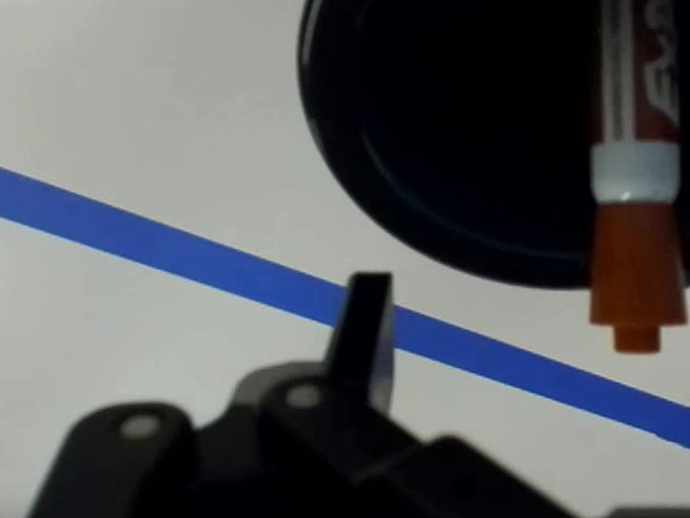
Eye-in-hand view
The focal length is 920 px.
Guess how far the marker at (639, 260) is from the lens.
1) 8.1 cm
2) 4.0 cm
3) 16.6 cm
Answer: 3
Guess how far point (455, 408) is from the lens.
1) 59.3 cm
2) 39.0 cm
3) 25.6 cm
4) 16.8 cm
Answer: 2
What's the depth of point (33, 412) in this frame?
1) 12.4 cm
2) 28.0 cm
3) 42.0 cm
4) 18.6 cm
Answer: 3
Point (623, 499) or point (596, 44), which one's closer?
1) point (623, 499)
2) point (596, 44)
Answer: 2
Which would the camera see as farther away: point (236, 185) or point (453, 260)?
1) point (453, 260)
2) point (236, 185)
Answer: 2
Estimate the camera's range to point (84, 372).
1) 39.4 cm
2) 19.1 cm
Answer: 1
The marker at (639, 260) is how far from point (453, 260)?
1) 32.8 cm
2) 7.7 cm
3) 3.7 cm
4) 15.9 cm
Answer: 3
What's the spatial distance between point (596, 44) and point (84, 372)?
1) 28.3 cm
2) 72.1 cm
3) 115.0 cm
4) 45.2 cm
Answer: 1
